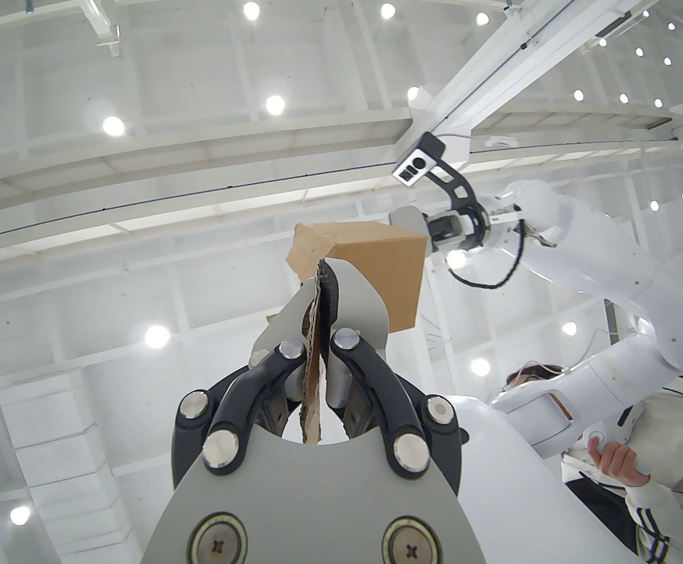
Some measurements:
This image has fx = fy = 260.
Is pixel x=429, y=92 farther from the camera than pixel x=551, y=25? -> Yes
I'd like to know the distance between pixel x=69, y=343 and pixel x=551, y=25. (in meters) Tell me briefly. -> Around 6.23 m, point to point.
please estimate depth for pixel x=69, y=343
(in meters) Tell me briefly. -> Close to 2.90 m.
